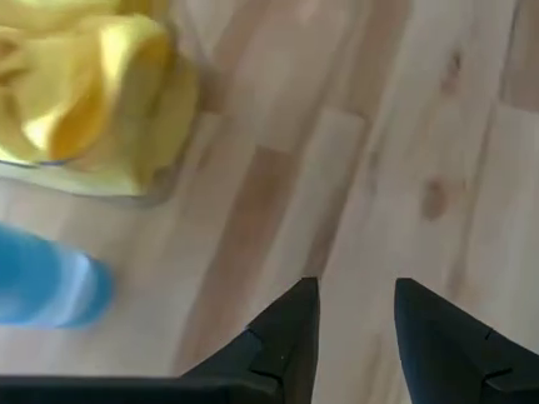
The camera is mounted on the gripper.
[request] how much further forward from the fingertips to the yellow towel located at (x=50, y=73)
(in centimetres)
[reply] 18.3 centimeters
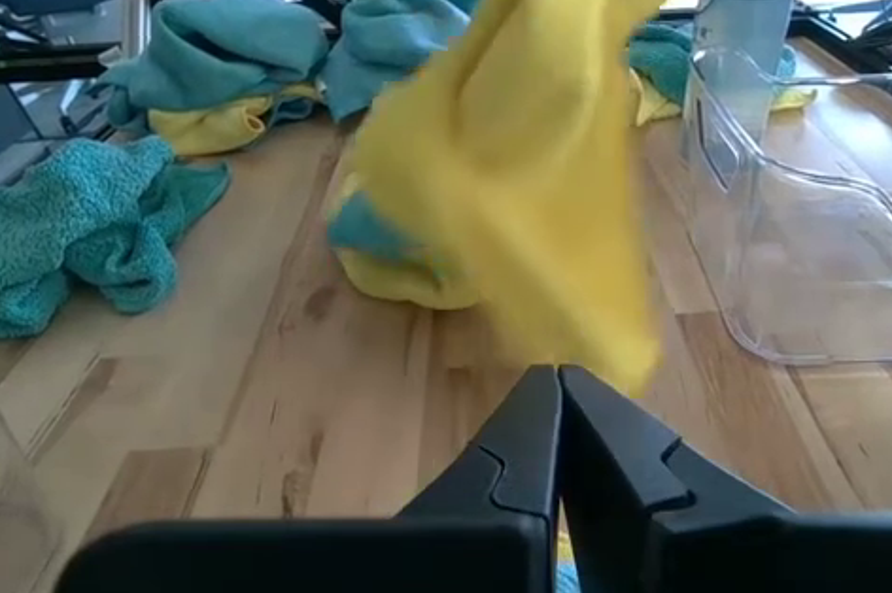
[request] how much further forward from the fingertips to the teal towel located at (x=84, y=225)
(in centimetres)
[reply] 23.1 centimeters
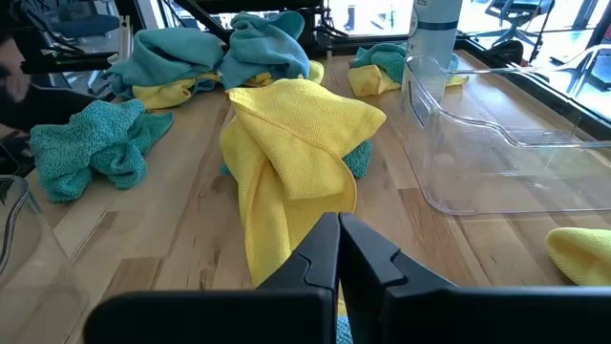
[request] how much further forward from the fingertips to the teal towel located at (x=109, y=135)
(in centimetres)
[reply] 24.3 centimeters
